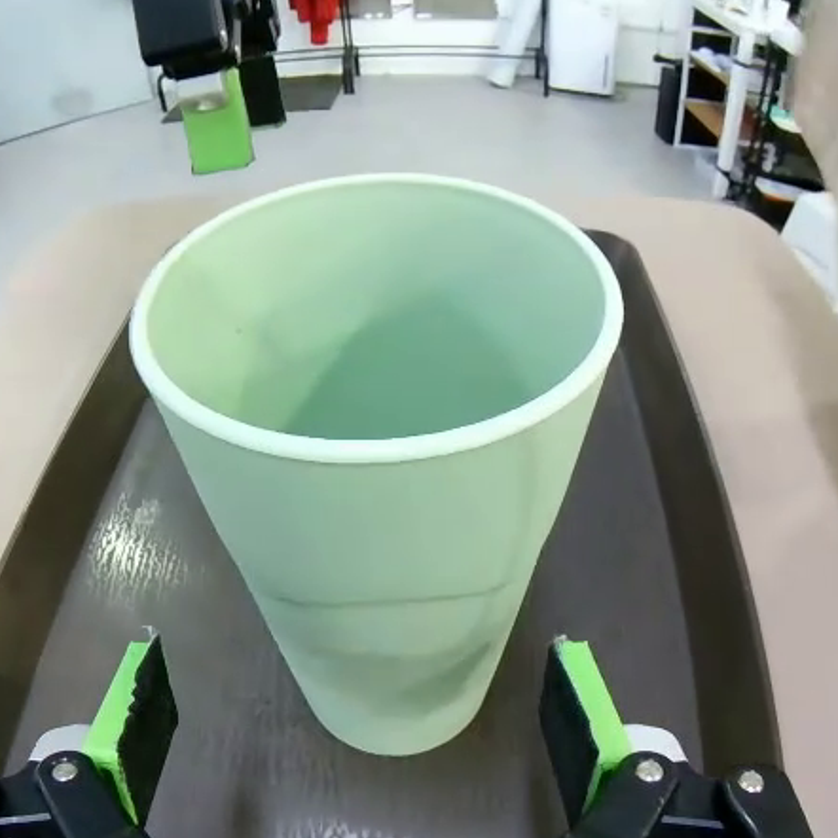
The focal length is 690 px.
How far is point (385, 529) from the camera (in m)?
0.11
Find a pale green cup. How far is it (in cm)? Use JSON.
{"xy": [378, 446], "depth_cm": 9.6}
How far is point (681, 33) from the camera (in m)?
2.49
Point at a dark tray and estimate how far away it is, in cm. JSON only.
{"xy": [57, 560], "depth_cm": 27.2}
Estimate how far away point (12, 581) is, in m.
0.25
